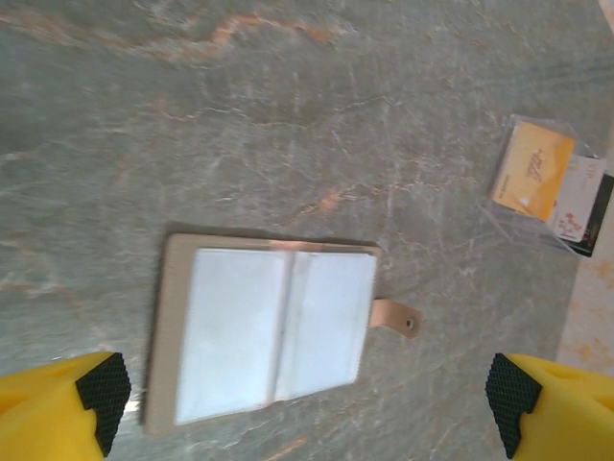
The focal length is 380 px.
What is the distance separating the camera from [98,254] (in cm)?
16.5

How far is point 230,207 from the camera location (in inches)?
7.95

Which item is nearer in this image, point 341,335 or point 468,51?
point 341,335

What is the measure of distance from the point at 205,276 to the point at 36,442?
13.3 cm

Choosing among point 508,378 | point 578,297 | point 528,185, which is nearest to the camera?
point 508,378

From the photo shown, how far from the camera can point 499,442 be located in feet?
1.65

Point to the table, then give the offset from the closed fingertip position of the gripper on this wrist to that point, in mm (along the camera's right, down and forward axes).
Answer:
(288, 115), offset (-9, -101, 122)

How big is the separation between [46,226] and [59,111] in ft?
0.15

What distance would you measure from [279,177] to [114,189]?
0.289 feet

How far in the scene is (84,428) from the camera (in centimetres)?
7.8

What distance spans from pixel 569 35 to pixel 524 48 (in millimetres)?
117

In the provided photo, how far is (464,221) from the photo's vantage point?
35.5 centimetres

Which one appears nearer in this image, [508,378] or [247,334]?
[508,378]

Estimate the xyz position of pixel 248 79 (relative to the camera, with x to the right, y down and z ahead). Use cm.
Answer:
(-2.8, -8.0, 19.7)

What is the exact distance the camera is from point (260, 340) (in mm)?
219

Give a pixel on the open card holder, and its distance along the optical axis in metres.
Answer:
[269,341], 0.222 metres

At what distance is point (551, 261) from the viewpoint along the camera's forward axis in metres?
0.52

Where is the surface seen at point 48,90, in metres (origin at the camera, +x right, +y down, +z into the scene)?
(-0.099, -0.055, 0.145)

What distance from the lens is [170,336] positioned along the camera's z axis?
19.1 centimetres
